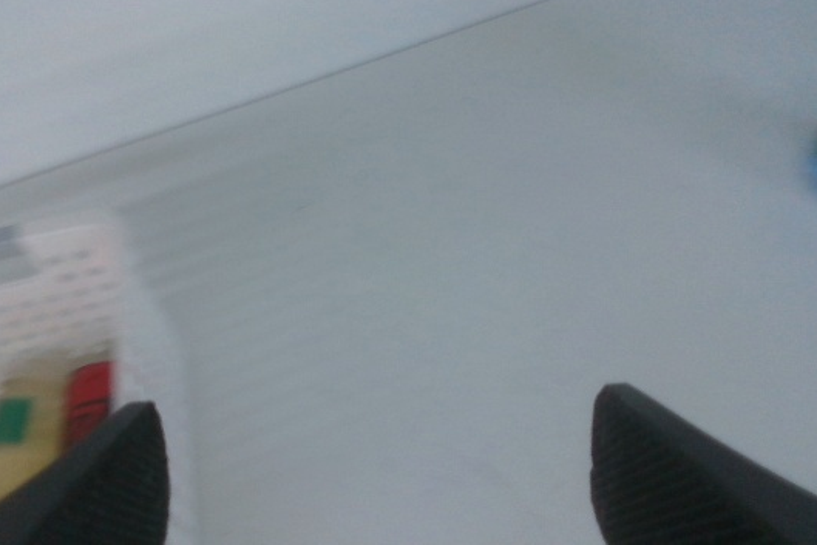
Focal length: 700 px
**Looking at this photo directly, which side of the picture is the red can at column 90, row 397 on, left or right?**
left

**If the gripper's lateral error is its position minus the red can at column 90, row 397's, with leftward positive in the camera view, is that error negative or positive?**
negative

